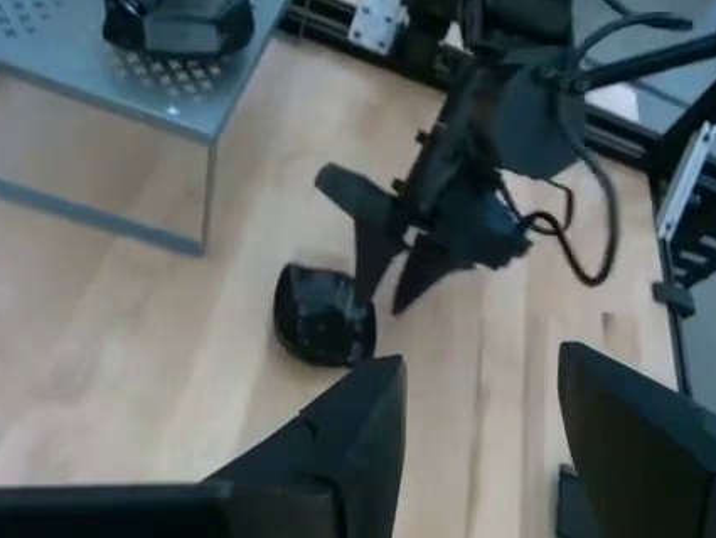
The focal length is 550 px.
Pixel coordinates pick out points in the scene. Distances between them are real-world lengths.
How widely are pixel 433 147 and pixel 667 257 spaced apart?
41.3 centimetres

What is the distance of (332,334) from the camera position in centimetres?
43.7

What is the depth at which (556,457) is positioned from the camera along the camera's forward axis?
18.34 inches

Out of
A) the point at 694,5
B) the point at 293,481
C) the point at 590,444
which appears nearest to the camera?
the point at 293,481

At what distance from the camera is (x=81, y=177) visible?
0.49 metres

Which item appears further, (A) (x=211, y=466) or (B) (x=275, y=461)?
(A) (x=211, y=466)

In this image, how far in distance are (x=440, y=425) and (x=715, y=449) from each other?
1.357ft

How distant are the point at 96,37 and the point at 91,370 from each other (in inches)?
8.93

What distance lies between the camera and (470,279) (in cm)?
54.3

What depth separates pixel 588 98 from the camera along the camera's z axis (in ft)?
2.45

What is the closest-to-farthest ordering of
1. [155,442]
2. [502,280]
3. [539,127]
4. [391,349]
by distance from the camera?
[539,127], [155,442], [391,349], [502,280]

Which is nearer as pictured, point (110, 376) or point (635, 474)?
point (635, 474)

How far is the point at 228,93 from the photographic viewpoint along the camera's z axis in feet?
1.23

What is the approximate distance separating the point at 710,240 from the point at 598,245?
0.27 m

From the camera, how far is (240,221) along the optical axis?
1.678 feet

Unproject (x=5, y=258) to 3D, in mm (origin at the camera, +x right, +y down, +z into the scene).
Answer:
(-262, -8, 443)

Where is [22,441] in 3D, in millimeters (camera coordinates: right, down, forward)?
(-217, 112, 384)

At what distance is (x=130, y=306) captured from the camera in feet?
1.47

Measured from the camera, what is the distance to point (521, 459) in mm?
457

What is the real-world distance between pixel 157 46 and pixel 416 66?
38.3cm

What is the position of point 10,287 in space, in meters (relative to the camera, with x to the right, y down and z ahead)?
(-0.252, 0.014, 0.433)

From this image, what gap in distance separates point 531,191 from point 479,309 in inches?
7.50

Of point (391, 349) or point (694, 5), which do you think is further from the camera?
point (694, 5)
